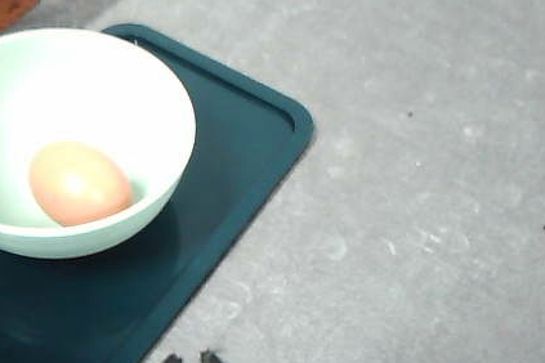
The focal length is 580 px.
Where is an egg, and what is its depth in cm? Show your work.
Location: (77, 183)
Endpoints: (34, 194), (117, 167)
Span in pixels = sqrt((117 - 34)^2 + (194 - 167)^2) = 87 px
Physical span ≈ 4.3 cm
Depth = focal length * physical span / span in pixels = 580 * 4.3 / 87 = 28.7 cm
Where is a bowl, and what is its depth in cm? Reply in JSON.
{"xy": [28, 89], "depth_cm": 31.5}
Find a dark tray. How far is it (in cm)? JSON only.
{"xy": [17, 344], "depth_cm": 27.4}
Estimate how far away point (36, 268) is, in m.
0.298
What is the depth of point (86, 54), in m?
0.310
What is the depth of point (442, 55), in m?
0.423
